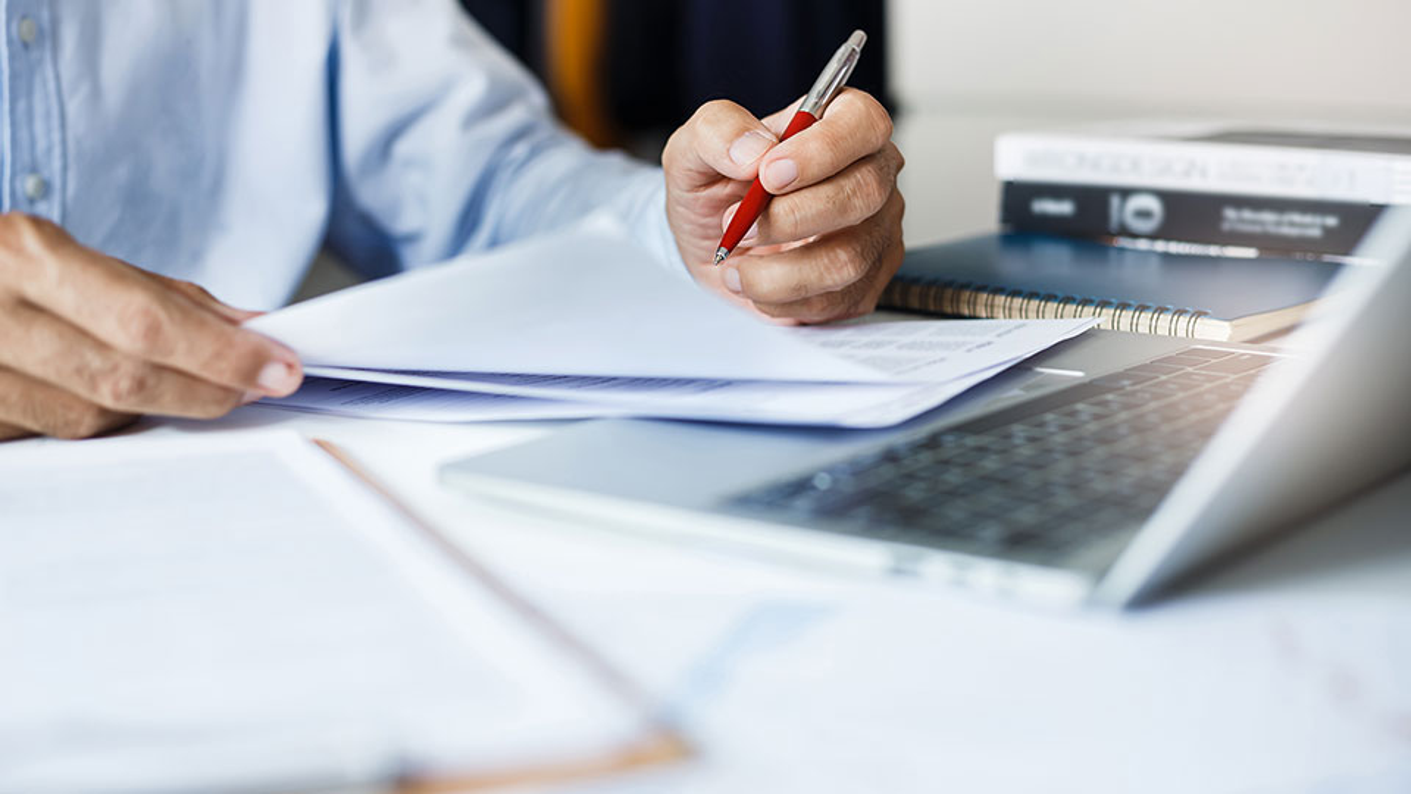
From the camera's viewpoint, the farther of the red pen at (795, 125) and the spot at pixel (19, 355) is the red pen at (795, 125).
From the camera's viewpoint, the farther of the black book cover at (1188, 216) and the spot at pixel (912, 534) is the black book cover at (1188, 216).
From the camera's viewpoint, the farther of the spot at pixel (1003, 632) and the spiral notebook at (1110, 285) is the spiral notebook at (1110, 285).
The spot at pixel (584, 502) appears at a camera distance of 58.1 cm.
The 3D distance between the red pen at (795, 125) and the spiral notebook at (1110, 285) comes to 14.4 cm.
